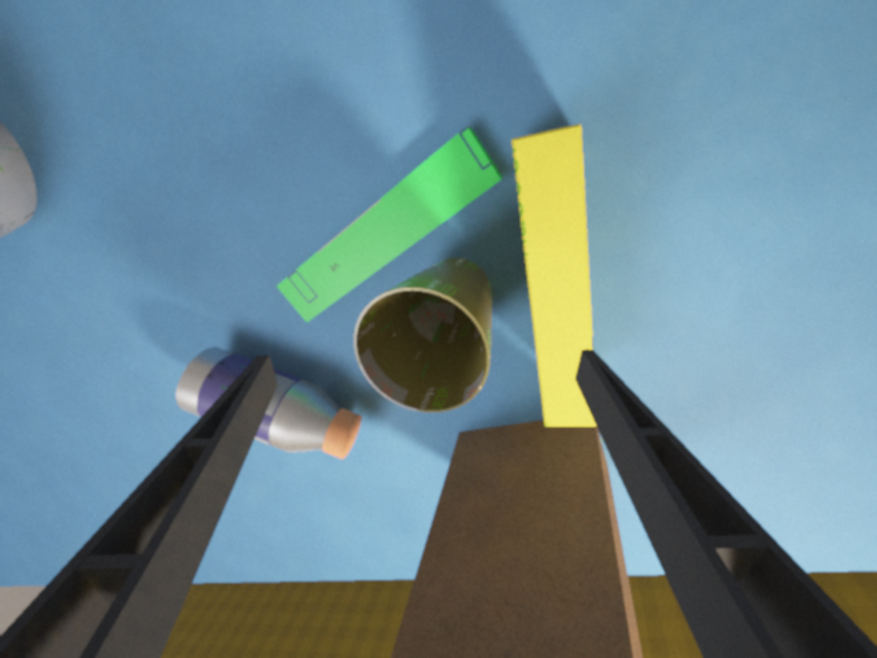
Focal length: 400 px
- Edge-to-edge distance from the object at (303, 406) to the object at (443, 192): 1.7 inches
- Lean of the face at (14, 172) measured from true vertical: 19°
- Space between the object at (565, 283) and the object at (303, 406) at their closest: 4.9 inches
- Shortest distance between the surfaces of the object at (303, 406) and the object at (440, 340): 3.2 inches
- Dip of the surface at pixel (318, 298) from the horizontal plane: 0°
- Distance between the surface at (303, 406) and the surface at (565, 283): 7.0 inches
